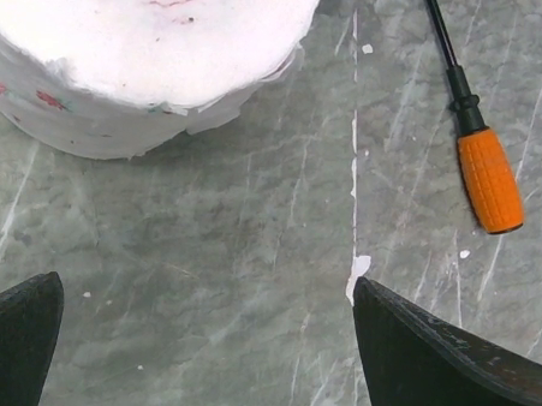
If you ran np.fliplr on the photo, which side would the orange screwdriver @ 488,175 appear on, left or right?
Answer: left
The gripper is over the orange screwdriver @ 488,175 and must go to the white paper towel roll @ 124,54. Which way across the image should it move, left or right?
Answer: left
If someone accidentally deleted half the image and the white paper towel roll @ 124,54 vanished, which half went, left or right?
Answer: left
